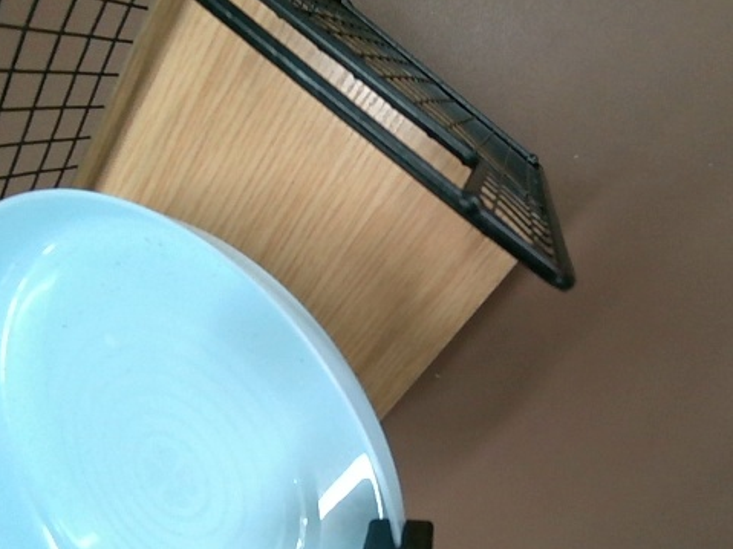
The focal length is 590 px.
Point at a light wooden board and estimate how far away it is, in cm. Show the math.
Location: (213, 141)
Endpoints: (120, 80), (450, 337)
Apparent size = sqrt((450 - 120)**2 + (337 - 80)**2) = 418 px
True size ~ 15.3 cm
Distance from the camera = focal length * true size / apparent size = 590 * 15.3 / 418 = 21.6 cm
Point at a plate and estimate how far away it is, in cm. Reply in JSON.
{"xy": [169, 448], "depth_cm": 19.4}
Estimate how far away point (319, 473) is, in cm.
17.2
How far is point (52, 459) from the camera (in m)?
0.21
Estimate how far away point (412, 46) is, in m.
0.34
